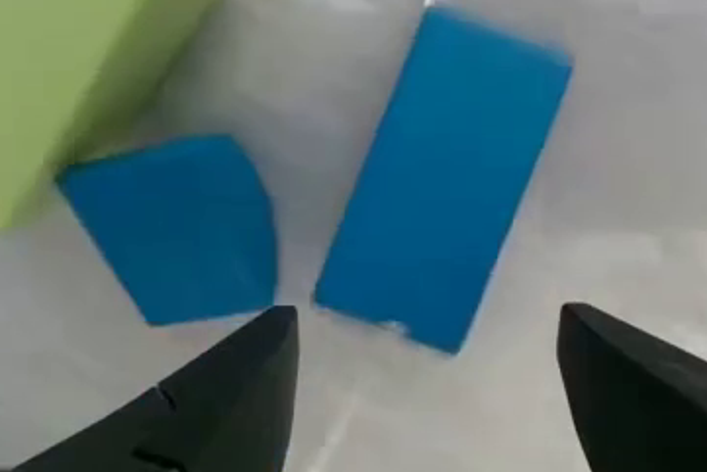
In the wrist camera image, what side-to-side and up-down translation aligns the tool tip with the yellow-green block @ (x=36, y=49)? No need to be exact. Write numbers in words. Seven centimetres left; five centimetres up
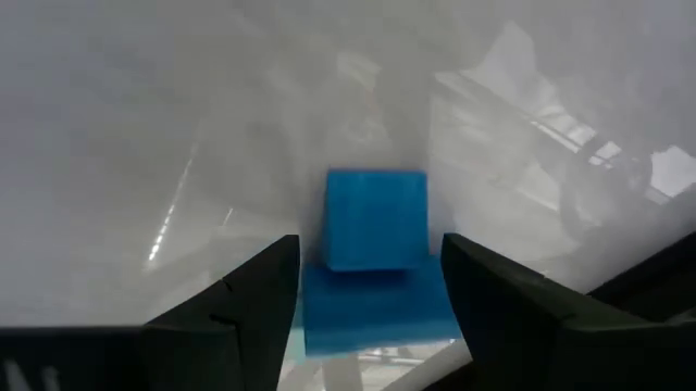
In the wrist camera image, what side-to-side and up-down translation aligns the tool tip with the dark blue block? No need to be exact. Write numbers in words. Zero centimetres left; one centimetre up
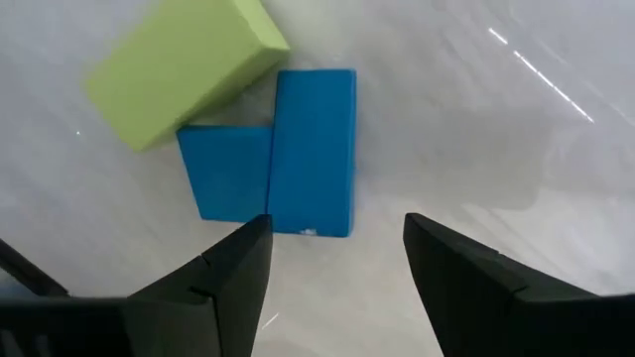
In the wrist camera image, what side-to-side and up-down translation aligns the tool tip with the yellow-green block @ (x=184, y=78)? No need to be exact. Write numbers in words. Five centimetres left; five centimetres up
